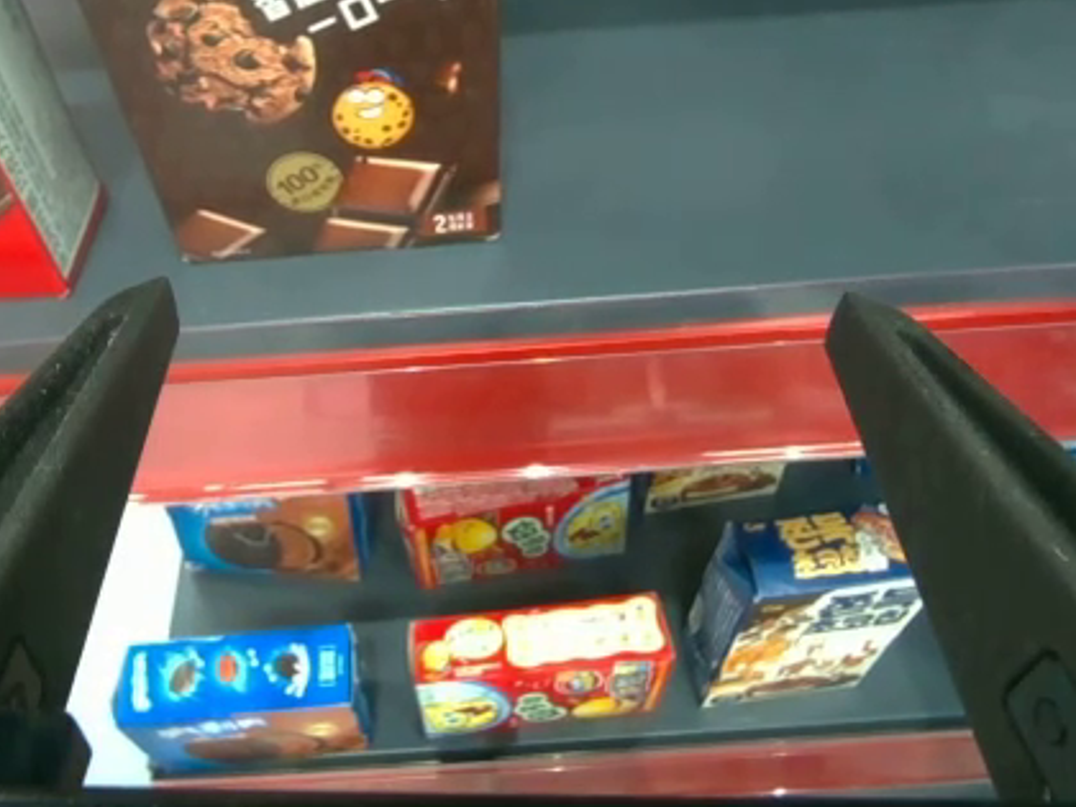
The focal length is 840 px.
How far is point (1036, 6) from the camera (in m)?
0.290
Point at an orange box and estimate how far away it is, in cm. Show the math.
Location: (529, 664)
Opposite edges: (413, 681), (672, 650)
Span in pixels = √((672 - 413)² + (681 - 650)²) = 261 px
Real span ≈ 14.0 cm
Distance = focal length · real span / span in pixels = 840 · 14.0 / 261 = 45.1 cm
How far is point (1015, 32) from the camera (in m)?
0.281
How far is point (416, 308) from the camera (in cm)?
21.7
